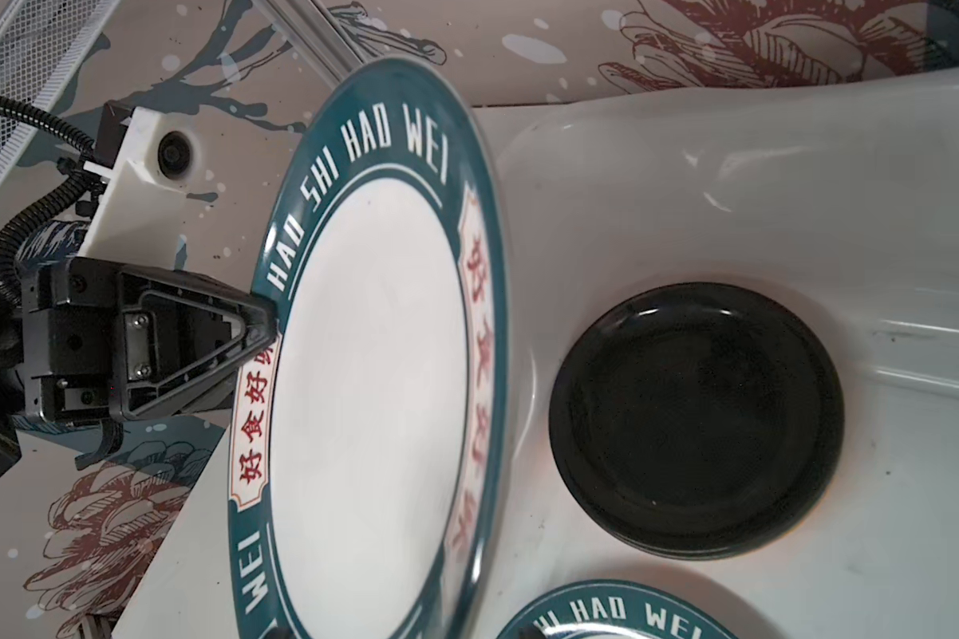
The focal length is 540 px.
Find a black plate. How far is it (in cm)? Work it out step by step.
Location: (696, 421)
Endpoints: (696, 282), (696, 558)
Size in the image = 558 - 282 = 276 px
Real size: about 14.8 cm
Distance from the camera = focal length * real size / size in the image = 540 * 14.8 / 276 = 29.0 cm
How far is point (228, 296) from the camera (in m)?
0.233
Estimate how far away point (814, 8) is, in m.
0.338
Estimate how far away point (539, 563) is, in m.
0.348
